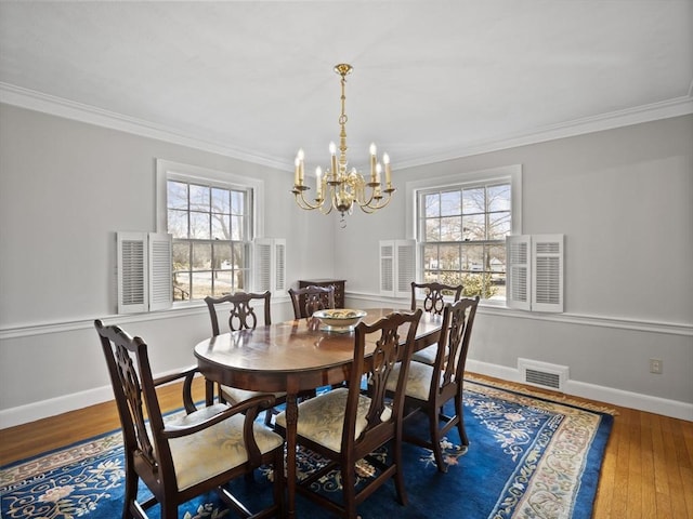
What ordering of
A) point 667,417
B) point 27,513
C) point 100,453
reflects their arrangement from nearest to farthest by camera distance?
1. point 27,513
2. point 100,453
3. point 667,417

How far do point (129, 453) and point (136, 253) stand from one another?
7.17 ft

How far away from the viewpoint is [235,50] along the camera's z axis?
2238 mm

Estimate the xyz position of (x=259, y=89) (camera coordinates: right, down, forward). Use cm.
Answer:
(-66, -129, 276)

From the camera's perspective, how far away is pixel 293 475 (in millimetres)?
1754

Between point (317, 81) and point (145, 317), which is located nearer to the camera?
point (317, 81)

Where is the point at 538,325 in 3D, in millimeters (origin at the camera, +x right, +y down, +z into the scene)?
(1922, 666, 3648)

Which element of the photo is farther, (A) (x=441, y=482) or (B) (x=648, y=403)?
(B) (x=648, y=403)

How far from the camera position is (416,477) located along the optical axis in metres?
2.18

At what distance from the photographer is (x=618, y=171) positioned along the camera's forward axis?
321 centimetres

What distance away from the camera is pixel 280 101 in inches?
117

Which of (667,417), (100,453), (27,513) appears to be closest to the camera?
(27,513)

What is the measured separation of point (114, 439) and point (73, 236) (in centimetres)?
167

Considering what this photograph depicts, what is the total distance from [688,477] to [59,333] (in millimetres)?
4542

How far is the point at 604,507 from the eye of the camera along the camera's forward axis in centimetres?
193

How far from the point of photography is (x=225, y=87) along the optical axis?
2.72 m

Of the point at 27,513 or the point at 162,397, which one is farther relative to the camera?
the point at 162,397

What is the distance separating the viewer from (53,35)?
6.86 ft

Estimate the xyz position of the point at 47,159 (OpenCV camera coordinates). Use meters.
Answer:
(-2.41, -0.81, 2.94)

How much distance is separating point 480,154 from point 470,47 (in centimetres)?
196

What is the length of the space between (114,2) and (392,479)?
9.80ft

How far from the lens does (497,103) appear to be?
9.86 feet

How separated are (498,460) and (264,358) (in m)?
1.67
